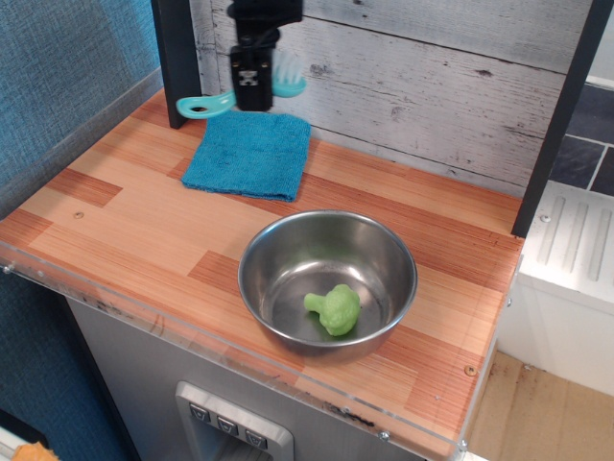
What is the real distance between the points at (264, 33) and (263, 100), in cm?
5.8
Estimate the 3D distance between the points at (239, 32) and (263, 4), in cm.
2.8
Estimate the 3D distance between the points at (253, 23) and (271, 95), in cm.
5.1
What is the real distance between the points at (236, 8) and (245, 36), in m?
0.030
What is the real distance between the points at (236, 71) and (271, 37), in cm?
6.3
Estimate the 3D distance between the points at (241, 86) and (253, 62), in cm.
3.5
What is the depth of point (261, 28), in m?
0.380
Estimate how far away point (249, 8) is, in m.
0.387
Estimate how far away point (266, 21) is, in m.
0.386
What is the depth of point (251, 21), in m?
0.386
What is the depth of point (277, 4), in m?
0.385
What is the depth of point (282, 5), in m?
0.386
